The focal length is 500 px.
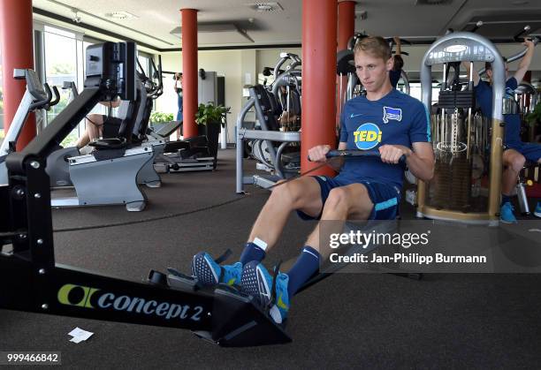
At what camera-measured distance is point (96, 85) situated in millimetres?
1558

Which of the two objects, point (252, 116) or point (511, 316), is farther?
point (252, 116)

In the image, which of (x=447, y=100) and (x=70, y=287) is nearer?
(x=70, y=287)

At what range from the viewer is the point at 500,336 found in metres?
1.82

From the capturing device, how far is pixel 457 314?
80.4 inches

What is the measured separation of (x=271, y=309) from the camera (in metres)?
1.62

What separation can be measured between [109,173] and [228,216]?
109 cm

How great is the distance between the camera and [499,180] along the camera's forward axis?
3.27 m

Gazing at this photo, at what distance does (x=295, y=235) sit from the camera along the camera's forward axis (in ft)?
11.2

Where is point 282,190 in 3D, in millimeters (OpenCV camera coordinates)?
(44, 19, 1841)

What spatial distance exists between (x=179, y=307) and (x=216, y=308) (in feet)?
0.40

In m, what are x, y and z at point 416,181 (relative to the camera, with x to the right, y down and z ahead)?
(1.07, -0.03, 3.67)

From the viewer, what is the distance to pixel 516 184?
4031 mm

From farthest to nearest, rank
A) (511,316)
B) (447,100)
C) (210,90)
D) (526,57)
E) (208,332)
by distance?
(210,90)
(526,57)
(447,100)
(511,316)
(208,332)

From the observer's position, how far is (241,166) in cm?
509

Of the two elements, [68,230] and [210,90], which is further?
[210,90]

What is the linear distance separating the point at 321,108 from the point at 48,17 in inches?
275

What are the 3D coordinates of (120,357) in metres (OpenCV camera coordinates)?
(-0.49, 0.56, 1.65)

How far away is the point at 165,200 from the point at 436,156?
2556 mm

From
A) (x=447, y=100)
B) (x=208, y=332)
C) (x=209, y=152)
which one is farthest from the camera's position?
(x=209, y=152)

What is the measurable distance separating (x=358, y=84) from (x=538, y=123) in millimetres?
2959

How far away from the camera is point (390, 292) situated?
7.55ft

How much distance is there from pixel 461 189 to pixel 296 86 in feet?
8.26
